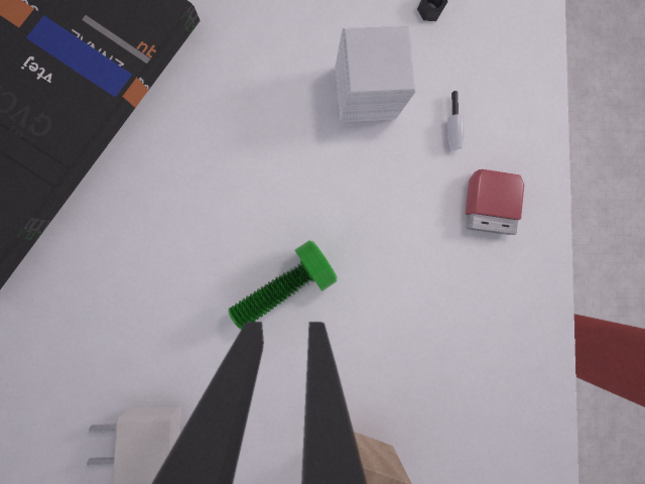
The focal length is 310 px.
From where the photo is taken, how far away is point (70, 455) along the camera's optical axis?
19.0cm

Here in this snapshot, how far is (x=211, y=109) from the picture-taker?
0.673 feet

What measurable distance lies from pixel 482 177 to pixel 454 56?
0.090 meters

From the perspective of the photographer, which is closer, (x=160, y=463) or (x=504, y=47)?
(x=160, y=463)

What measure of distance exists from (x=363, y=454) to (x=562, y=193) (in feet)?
0.716

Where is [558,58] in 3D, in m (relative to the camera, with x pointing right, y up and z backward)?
(0.170, 0.132, -0.226)

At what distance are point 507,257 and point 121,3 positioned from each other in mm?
295

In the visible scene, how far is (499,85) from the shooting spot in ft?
0.727

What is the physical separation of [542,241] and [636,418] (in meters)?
1.459

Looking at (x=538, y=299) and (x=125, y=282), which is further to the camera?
(x=538, y=299)

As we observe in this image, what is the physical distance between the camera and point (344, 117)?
203mm

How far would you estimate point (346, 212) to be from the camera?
209mm

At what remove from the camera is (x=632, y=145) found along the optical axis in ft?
3.808

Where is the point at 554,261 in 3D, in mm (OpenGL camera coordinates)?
(162, -14, -219)

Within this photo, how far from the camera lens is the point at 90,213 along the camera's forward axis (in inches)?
7.73

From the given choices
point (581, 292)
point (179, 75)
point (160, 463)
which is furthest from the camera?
point (581, 292)

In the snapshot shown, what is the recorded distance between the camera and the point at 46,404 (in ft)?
0.623
